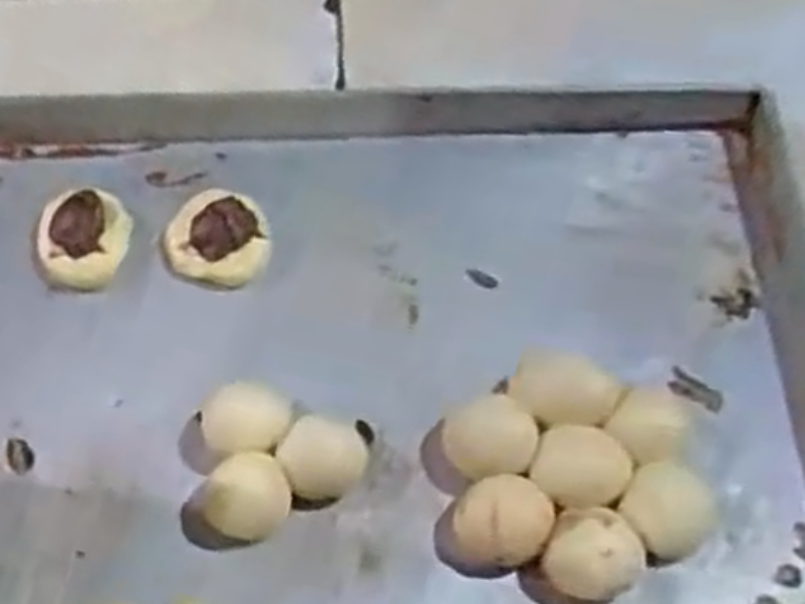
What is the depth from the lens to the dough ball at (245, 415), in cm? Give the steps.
Edges: (197, 419), (293, 419)
Actual size across the view ≈ 4.4 cm
Size in pixels = 293 − 197 = 96 px
Focal length ≈ 1140 px
Distance = focal length × actual size / size in pixels = 1140 × 4.4 / 96 = 52.2 cm
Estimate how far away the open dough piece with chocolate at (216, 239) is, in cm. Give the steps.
Edges: (160, 246), (270, 246)
Actual size across the view ≈ 5.5 cm
Size in pixels = 270 − 160 = 110 px
Distance = focal length × actual size / size in pixels = 1140 × 5.5 / 110 = 57.0 cm
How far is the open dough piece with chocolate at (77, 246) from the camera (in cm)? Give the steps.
Edges: (83, 188), (83, 292)
Actual size across the view ≈ 5.3 cm
Size in pixels = 292 − 188 = 104 px
Distance = focal length × actual size / size in pixels = 1140 × 5.3 / 104 = 58.1 cm
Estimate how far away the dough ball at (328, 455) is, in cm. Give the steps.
Edges: (275, 457), (369, 457)
Actual size across the view ≈ 4.2 cm
Size in pixels = 369 − 275 = 94 px
Distance = focal length × actual size / size in pixels = 1140 × 4.2 / 94 = 50.9 cm
